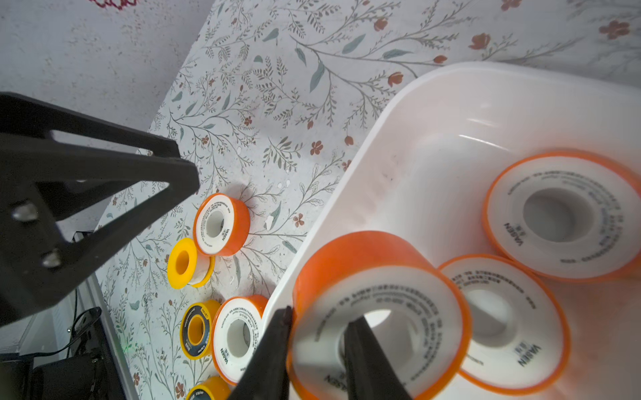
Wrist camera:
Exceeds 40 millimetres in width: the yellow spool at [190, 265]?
Yes
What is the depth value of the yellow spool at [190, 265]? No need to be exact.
278 millimetres
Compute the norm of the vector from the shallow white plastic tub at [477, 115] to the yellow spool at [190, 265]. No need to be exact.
327 millimetres
